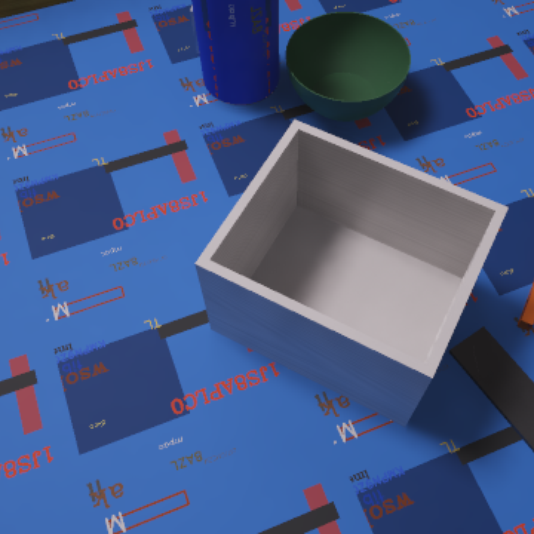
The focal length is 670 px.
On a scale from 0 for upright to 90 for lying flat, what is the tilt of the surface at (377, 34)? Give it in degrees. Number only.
14
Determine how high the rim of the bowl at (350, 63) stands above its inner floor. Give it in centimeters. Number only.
4.6
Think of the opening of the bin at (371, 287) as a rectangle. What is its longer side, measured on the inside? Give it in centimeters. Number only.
13.5
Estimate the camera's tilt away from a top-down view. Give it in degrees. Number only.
29
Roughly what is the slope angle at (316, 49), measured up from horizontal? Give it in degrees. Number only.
62
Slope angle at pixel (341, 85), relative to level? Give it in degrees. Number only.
0
